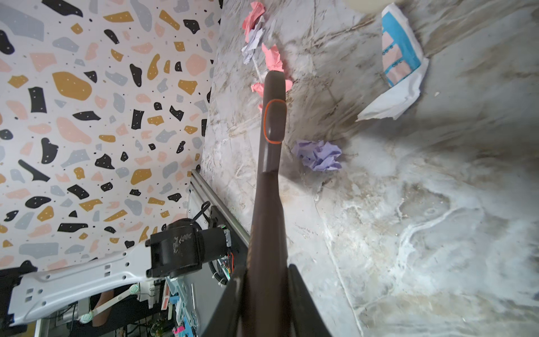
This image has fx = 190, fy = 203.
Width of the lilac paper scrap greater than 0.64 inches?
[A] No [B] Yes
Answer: [B]
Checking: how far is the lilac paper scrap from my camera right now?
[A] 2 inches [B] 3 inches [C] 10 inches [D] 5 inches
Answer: [C]
